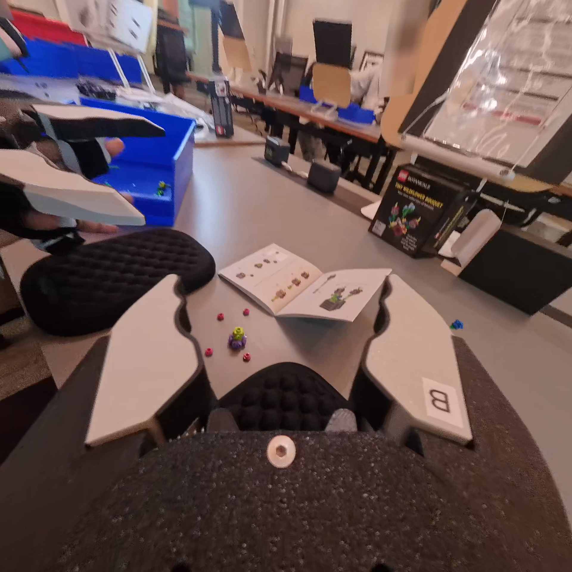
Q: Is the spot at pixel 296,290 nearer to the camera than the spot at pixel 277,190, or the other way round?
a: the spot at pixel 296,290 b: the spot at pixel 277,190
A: a
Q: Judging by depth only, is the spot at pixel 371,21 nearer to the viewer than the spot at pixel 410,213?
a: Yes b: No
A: b
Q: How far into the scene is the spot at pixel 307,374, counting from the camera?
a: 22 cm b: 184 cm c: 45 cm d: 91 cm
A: a
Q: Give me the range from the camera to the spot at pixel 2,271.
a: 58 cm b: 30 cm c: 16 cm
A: b
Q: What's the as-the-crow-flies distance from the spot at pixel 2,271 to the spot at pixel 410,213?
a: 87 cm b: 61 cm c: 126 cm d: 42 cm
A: b
